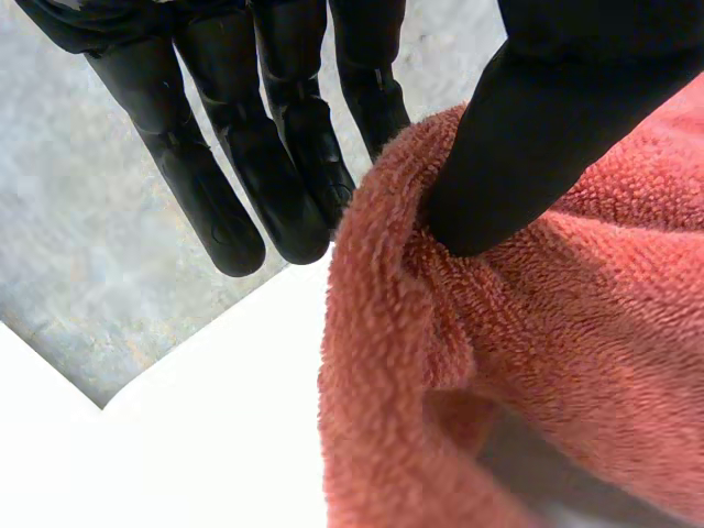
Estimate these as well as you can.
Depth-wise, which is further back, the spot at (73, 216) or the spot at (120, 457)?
The spot at (73, 216)
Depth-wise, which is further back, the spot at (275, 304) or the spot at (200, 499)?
The spot at (275, 304)
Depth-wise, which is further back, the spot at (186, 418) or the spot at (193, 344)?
The spot at (193, 344)
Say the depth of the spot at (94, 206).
56.4 centimeters
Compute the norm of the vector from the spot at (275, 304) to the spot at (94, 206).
27.4 centimeters
